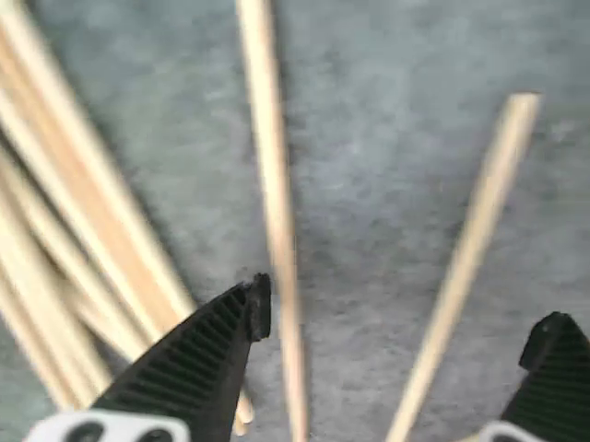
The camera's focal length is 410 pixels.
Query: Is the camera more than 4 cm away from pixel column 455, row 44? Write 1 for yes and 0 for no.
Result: 1
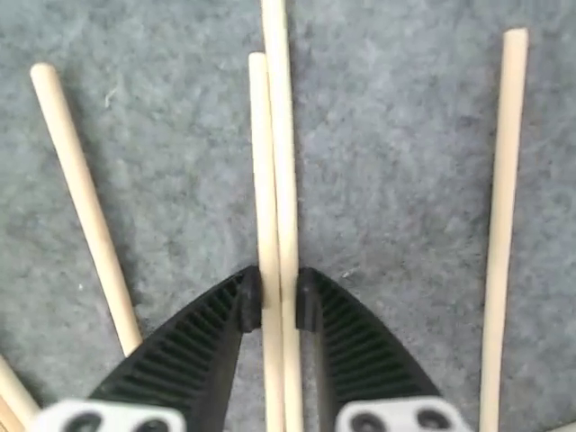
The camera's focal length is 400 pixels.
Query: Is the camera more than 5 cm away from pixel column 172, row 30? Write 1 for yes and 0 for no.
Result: 1
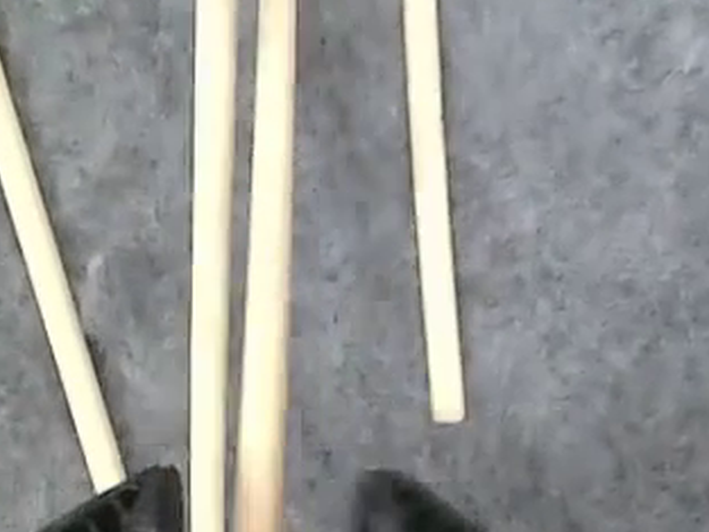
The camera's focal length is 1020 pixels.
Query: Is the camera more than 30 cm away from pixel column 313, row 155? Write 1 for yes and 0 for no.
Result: 0
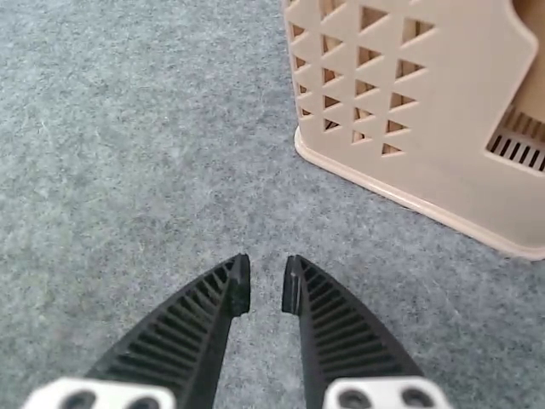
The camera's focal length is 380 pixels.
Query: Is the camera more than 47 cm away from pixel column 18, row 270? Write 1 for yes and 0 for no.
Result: 0
